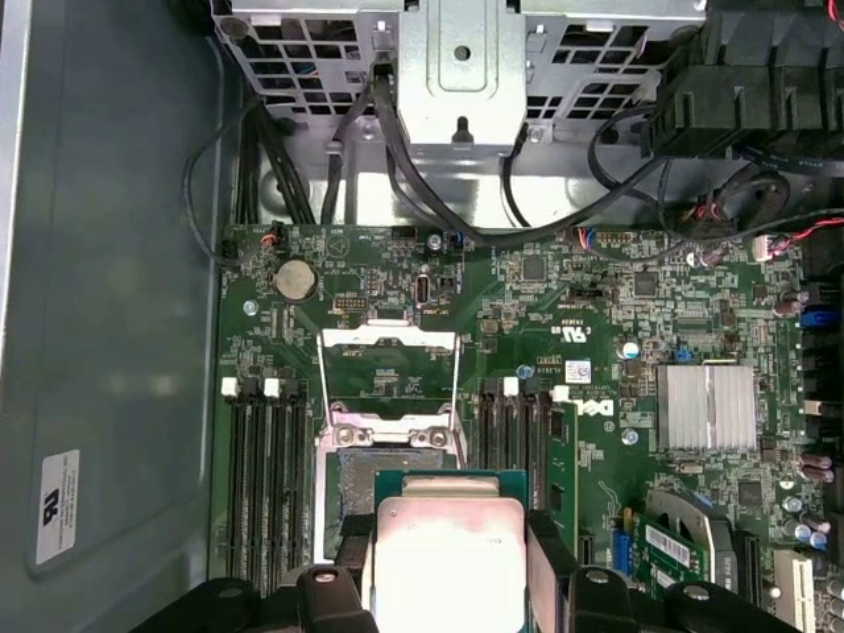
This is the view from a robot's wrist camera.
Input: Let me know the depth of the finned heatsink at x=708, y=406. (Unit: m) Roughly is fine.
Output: roughly 0.26 m
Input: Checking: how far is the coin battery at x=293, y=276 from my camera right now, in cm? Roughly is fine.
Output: roughly 27 cm
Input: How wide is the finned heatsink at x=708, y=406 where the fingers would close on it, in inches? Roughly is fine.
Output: roughly 2 in
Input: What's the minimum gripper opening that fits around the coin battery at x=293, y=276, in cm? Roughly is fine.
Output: roughly 2 cm
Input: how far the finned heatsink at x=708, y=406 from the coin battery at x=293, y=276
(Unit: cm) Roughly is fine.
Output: roughly 22 cm
